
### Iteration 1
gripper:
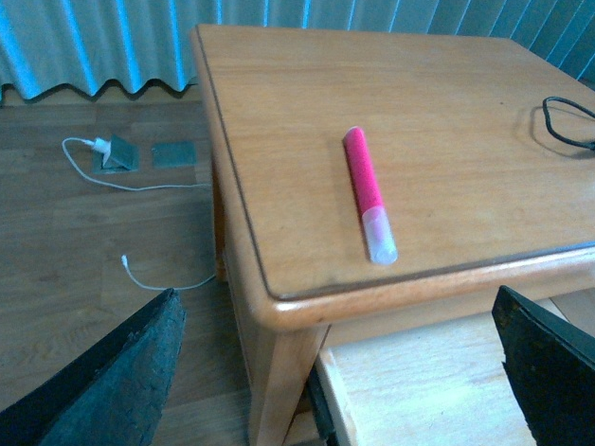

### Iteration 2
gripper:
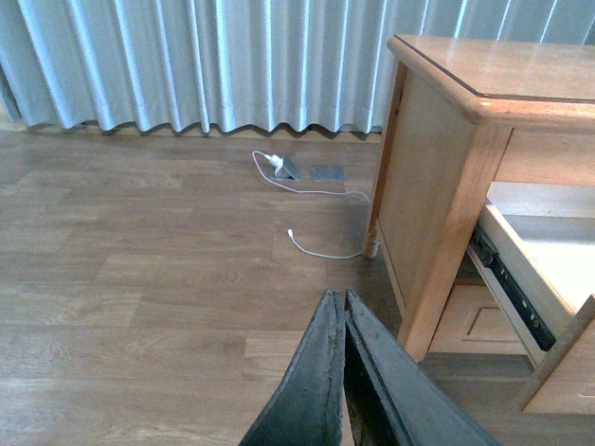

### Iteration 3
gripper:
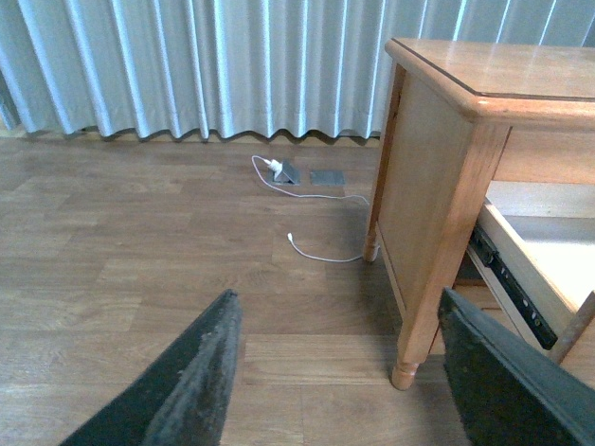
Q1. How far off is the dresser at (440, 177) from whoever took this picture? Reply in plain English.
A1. Maybe 47.8 centimeters.

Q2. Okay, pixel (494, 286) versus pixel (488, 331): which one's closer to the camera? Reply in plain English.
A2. Pixel (488, 331) is nearer the lens.

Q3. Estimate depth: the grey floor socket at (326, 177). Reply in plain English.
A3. 144.6 centimeters from the camera.

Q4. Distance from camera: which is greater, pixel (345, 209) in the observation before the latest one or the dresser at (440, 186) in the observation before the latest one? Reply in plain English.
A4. Pixel (345, 209) in the observation before the latest one, by depth.

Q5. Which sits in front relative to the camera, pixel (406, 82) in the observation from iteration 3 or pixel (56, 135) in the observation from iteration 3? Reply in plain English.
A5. It's pixel (406, 82) in the observation from iteration 3.

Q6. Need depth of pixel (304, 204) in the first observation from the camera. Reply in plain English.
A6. Pixel (304, 204) in the first observation sits about 26.8 centimeters away.

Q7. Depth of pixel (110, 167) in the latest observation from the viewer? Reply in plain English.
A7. Estimated at 143.8 centimeters.

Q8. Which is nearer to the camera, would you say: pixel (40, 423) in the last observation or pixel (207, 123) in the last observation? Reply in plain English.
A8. Pixel (40, 423) in the last observation, it seems.

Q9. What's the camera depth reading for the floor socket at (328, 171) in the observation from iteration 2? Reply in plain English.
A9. The floor socket at (328, 171) in the observation from iteration 2 sits about 145.6 centimeters away.

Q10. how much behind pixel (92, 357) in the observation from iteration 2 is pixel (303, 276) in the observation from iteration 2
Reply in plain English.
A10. My estimate is 22.5 centimeters.

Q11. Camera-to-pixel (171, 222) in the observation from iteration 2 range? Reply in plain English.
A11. Close to 110.9 centimeters.

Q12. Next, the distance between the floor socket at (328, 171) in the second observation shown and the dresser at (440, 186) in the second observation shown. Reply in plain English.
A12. Looks like 98.9 centimeters.

